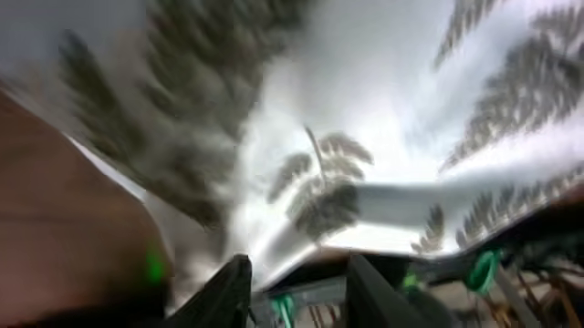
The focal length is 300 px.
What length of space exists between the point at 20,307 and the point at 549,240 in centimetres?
56.1

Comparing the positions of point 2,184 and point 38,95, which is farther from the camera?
point 2,184

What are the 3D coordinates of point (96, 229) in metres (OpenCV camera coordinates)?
(-0.148, 0.048, 0.220)

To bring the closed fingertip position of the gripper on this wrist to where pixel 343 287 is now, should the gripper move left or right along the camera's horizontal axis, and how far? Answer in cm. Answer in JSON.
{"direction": "right", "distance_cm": 5.3}

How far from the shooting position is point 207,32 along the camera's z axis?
140 mm

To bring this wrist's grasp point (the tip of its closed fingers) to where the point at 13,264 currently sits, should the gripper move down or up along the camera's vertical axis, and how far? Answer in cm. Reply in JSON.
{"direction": "down", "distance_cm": 4.4}

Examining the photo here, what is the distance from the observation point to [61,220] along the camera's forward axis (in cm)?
20.7

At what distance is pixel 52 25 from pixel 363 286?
0.162 metres

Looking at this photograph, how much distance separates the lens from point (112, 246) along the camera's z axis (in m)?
0.237

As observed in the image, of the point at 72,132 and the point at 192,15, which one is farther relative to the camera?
the point at 72,132

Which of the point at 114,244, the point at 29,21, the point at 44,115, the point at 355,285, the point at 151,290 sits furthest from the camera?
the point at 151,290

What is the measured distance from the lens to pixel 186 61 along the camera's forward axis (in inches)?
5.81

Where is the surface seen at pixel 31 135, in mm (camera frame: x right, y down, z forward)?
(-144, -16, 160)

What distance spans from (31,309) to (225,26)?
12.80 inches

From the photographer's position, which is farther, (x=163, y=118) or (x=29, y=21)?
(x=163, y=118)

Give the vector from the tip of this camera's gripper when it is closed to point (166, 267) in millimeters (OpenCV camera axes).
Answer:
(-117, 61, 176)

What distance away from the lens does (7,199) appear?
18.6 centimetres

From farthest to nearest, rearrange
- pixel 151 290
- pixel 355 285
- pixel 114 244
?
pixel 151 290
pixel 114 244
pixel 355 285

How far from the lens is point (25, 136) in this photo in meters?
0.160

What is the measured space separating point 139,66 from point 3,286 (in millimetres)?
245

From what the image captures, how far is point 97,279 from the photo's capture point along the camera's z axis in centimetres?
26.4

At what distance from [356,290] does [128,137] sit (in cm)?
15.4

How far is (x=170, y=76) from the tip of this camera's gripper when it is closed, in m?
0.116

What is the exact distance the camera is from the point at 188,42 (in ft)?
0.464

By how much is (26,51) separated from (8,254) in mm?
175

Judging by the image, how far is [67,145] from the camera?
6.63 inches

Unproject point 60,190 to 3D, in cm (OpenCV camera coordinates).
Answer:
(-15.2, 1.7, 19.0)
